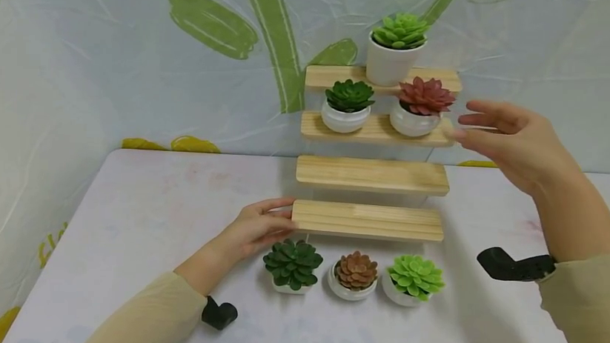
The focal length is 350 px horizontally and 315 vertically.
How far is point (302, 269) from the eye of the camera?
0.417 meters

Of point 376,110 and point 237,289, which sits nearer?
point 237,289

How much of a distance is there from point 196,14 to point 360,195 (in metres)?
0.336

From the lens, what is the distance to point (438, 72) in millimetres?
514

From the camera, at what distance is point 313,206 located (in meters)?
0.499

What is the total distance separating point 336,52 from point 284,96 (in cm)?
10.4

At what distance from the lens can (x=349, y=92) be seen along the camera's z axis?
1.478 feet

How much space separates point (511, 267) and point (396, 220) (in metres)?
0.151

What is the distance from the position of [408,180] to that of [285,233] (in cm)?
18.2

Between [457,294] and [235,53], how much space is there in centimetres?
46.5

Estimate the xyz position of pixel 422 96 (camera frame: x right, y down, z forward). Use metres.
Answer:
(0.137, -0.095, 0.448)

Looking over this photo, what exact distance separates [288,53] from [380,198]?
0.836 feet

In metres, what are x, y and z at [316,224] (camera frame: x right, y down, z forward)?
(0.015, 0.079, 0.475)

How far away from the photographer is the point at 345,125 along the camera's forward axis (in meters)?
0.462

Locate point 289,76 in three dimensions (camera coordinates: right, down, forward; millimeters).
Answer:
(-25, -154, 532)

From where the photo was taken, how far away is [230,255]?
40.0 centimetres

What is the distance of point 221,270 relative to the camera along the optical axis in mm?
387

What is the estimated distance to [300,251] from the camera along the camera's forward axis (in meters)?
0.422

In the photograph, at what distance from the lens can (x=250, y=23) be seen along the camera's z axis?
1.513 feet
